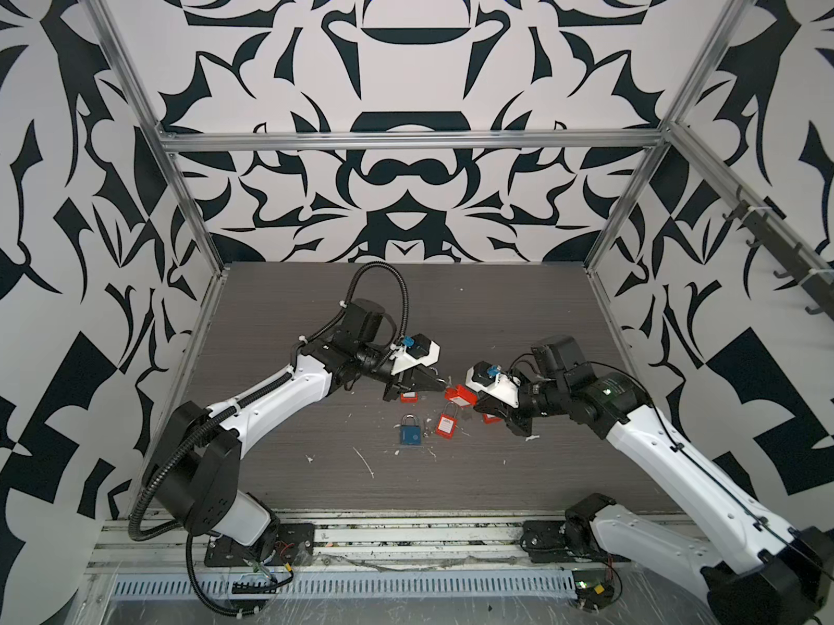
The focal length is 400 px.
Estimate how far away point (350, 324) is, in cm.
65.8
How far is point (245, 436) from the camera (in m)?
0.460
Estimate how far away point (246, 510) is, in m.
0.583
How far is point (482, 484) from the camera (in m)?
0.830
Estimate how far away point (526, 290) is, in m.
1.191
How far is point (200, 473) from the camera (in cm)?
43.2
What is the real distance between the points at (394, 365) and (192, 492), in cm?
35.6
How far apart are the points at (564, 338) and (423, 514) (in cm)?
47.6
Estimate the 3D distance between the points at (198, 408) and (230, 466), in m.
0.077
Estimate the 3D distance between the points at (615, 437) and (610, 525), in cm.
20.3
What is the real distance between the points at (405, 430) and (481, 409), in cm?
23.2
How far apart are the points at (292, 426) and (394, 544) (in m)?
0.331
